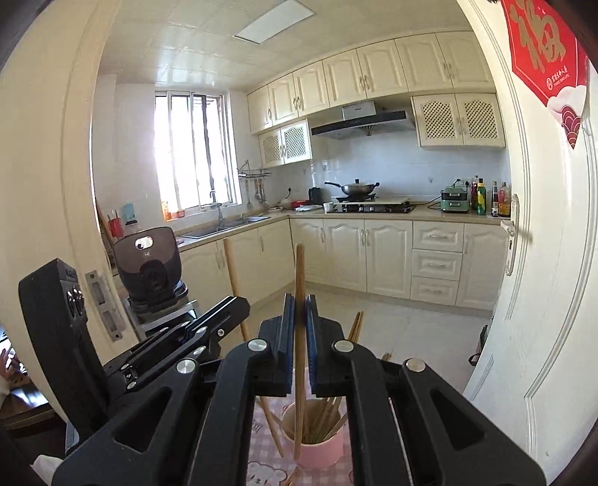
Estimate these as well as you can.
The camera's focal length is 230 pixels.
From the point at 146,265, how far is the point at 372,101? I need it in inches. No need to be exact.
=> Approx. 77 inches.
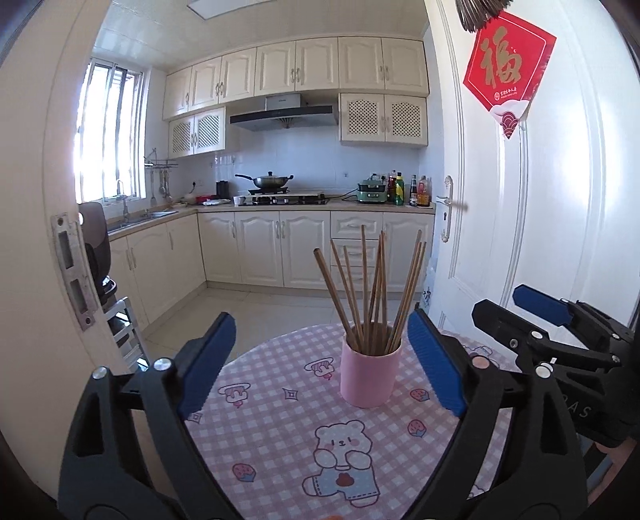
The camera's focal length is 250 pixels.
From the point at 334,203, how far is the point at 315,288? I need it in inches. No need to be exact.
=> Approx. 28 inches.
